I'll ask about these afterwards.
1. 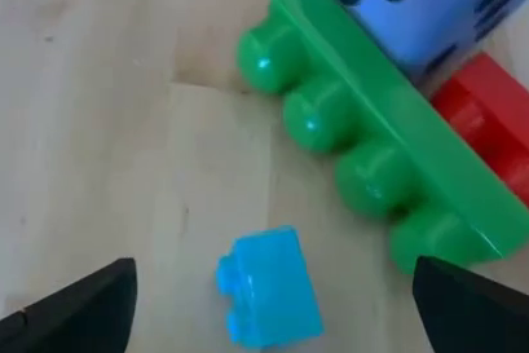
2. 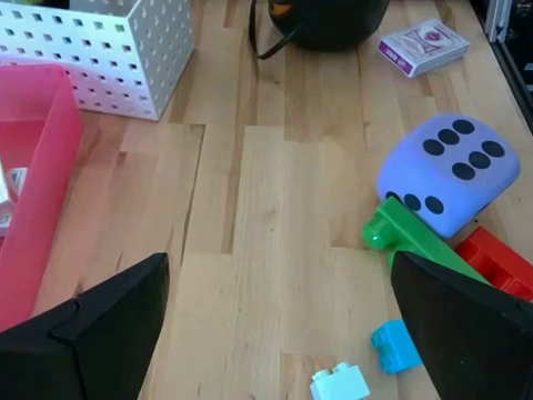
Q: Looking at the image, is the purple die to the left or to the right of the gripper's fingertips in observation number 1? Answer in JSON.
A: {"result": "right"}
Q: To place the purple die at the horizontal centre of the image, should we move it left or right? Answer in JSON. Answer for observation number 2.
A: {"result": "left"}
